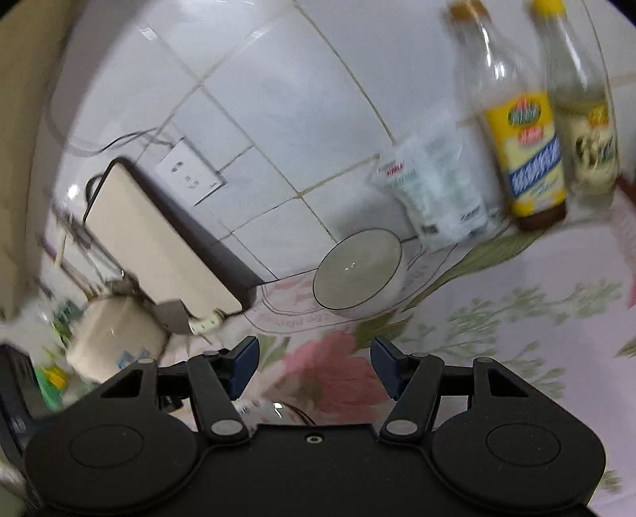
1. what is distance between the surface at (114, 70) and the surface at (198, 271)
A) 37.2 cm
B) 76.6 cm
A
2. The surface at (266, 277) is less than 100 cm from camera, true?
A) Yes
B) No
A
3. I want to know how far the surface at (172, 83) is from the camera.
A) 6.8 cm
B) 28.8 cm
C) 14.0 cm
B
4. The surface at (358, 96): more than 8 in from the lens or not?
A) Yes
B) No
A
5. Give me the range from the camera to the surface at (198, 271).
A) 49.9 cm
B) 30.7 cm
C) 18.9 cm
A
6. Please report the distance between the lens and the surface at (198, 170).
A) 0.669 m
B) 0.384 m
B
